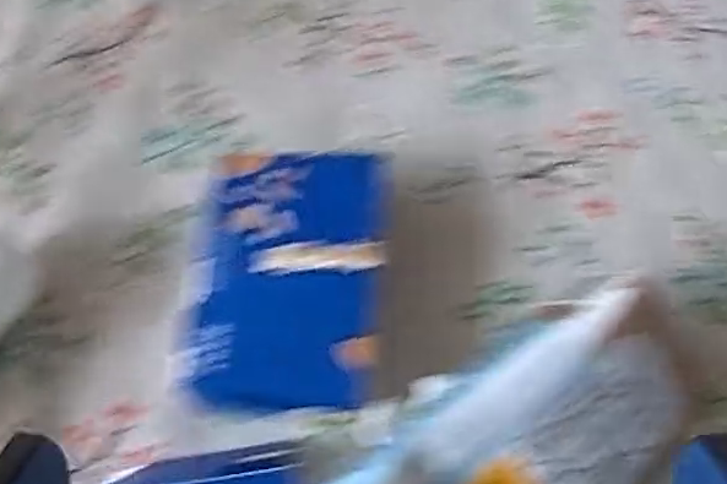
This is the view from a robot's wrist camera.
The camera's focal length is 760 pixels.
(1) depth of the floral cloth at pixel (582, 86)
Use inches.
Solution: 12.4
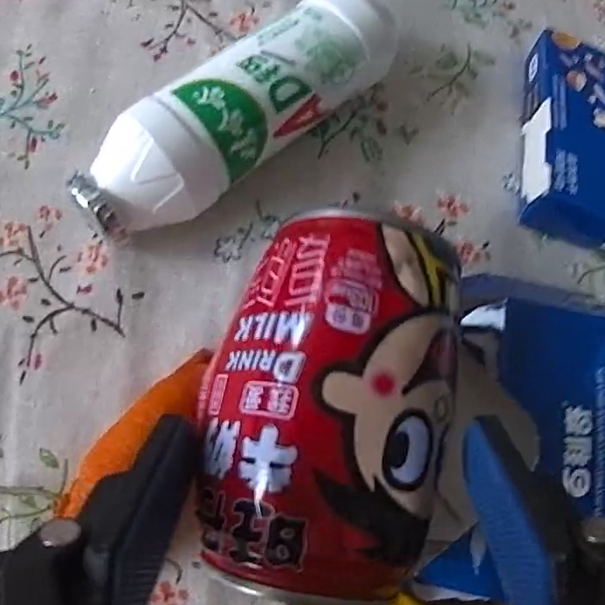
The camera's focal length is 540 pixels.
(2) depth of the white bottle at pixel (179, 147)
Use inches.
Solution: 5.3
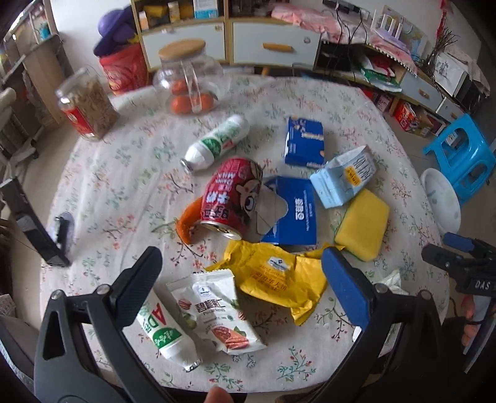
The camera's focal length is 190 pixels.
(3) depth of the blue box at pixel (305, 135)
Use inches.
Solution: 10.9
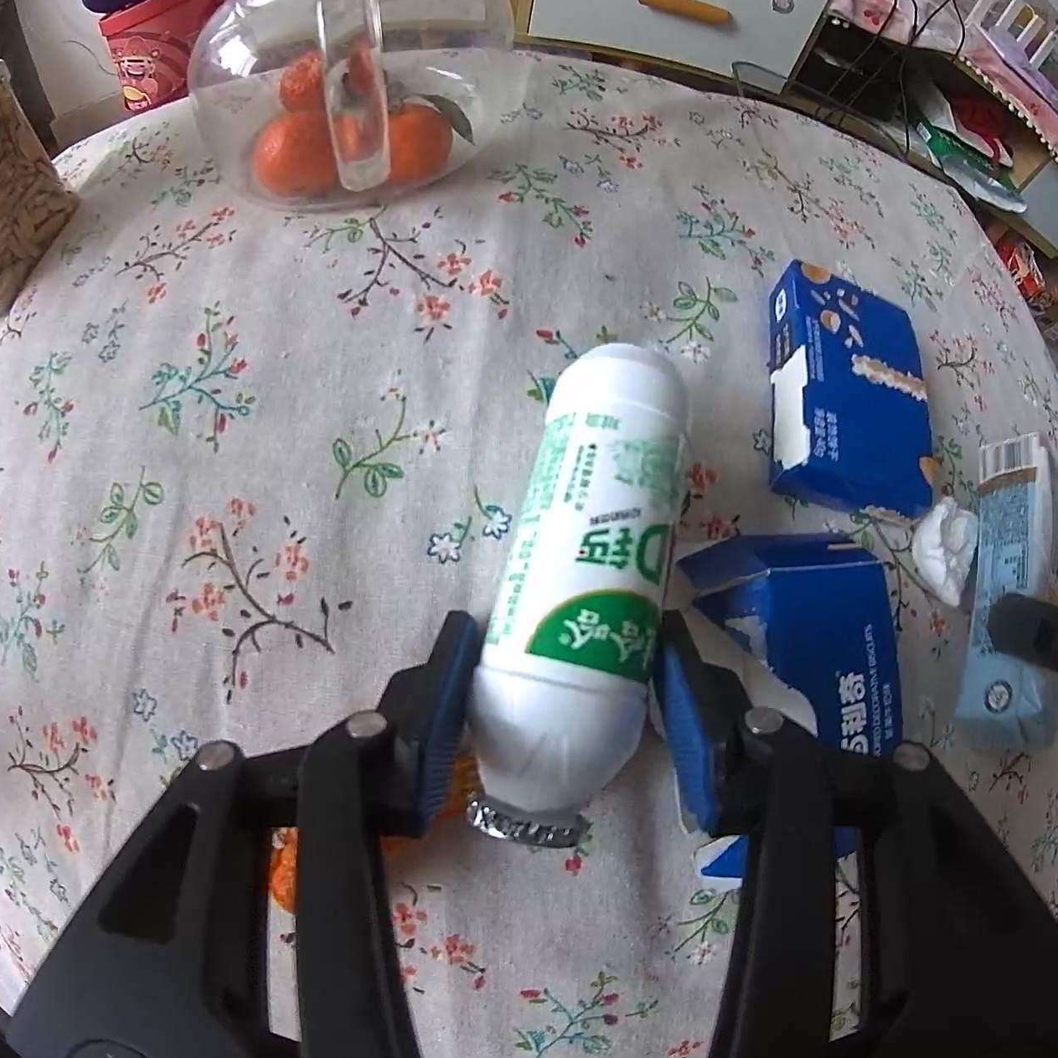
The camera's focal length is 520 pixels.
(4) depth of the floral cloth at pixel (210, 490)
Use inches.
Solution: 4.9
